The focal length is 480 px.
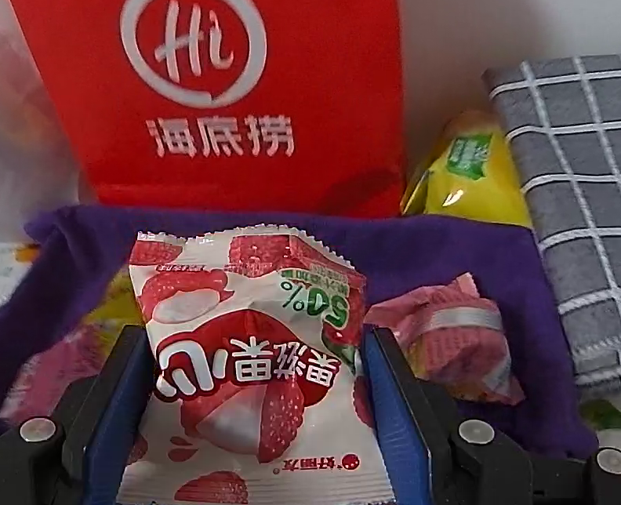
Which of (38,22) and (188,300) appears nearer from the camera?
(188,300)

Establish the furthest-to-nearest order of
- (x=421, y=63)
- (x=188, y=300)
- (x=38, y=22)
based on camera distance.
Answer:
(x=421, y=63) > (x=38, y=22) > (x=188, y=300)

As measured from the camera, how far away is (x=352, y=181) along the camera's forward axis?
0.298 m

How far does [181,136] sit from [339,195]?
10.7cm

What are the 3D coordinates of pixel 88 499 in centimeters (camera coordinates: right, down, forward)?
(-3.5, 4.1, 6.5)

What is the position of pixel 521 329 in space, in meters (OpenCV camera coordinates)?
(0.115, 0.043, 0.244)

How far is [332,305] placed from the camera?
0.118 m

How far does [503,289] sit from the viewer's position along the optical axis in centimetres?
26.3

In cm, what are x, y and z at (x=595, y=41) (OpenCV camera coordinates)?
(23.3, -16.0, 31.1)

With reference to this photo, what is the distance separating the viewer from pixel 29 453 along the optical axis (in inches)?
2.60

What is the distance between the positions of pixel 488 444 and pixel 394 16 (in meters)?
0.209

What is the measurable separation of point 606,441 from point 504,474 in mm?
205

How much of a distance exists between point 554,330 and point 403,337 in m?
0.087

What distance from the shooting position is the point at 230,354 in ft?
0.344

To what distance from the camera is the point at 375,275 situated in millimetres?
302

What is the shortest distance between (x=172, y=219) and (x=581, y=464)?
294mm

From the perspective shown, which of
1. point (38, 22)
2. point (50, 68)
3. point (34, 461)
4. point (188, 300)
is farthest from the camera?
point (50, 68)

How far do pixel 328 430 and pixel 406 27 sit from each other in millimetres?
315

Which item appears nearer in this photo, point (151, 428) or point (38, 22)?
point (151, 428)

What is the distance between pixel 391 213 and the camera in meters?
0.314

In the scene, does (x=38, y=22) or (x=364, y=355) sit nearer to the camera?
(x=364, y=355)

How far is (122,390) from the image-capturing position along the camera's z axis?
0.090 meters

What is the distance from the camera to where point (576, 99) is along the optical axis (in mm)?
289
